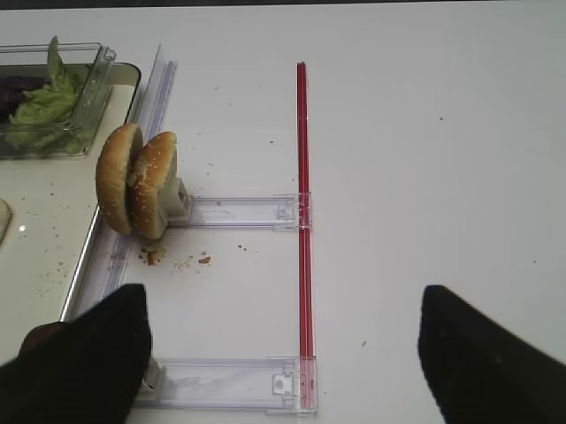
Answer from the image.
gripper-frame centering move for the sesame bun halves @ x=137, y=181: 11.3 centimetres left, then 3.6 centimetres down
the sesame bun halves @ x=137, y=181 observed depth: 33.4 centimetres
